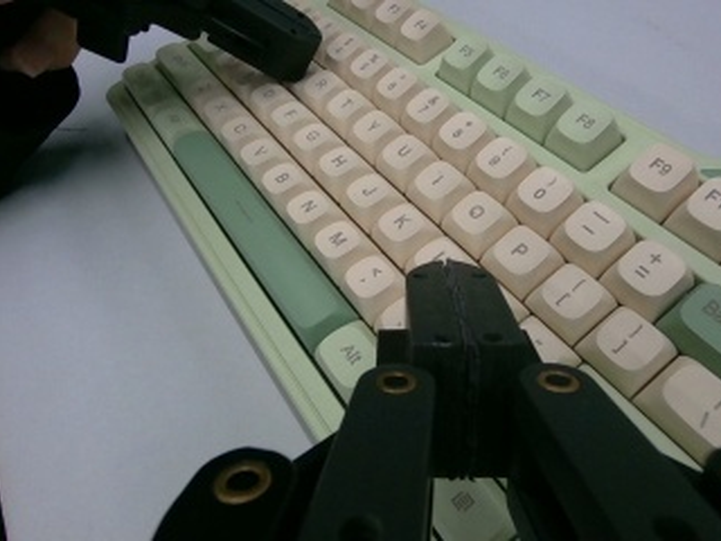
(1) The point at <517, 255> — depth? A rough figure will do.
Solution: 14 cm.
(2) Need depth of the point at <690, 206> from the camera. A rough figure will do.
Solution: 12 cm.
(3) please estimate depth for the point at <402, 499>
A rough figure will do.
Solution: 5 cm.
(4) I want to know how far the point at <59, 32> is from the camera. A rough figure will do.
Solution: 21 cm.
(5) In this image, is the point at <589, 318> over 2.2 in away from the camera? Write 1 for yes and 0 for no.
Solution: 1
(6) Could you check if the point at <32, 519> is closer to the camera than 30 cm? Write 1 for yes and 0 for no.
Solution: 1
